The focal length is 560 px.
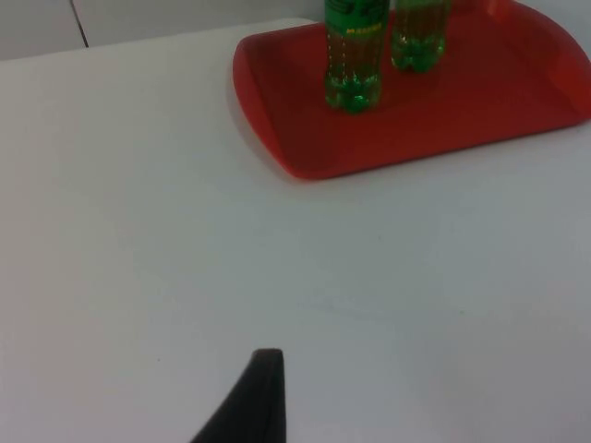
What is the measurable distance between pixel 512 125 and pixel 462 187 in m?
0.108

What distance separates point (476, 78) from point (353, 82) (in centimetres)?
16.0

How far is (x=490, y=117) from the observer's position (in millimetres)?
608

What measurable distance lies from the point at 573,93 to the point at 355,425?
1.477ft

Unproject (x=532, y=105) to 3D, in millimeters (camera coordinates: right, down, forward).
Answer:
(254, -137, 621)

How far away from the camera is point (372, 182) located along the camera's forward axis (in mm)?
554

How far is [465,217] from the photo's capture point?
523 mm

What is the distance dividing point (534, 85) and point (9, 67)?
2.024 feet

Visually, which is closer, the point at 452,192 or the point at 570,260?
the point at 570,260

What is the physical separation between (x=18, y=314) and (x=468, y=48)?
570 millimetres

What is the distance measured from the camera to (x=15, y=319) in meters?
0.460

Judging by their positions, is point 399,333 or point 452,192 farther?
point 452,192

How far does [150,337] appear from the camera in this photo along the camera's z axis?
448 millimetres

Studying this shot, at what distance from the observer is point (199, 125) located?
2.015ft

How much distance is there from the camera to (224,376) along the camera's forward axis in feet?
1.395

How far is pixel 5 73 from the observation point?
681 mm

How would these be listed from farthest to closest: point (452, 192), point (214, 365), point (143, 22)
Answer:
point (143, 22) > point (452, 192) > point (214, 365)

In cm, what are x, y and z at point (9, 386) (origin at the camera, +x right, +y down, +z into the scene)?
(-21.4, 11.4, 42.3)

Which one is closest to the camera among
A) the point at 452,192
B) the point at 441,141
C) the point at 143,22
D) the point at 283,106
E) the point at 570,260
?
the point at 570,260

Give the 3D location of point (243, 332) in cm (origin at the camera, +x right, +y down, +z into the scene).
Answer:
(-4.4, 8.0, 44.9)

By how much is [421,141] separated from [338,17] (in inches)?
5.88

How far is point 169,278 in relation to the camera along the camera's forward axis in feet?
1.586

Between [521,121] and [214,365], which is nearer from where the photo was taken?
[214,365]
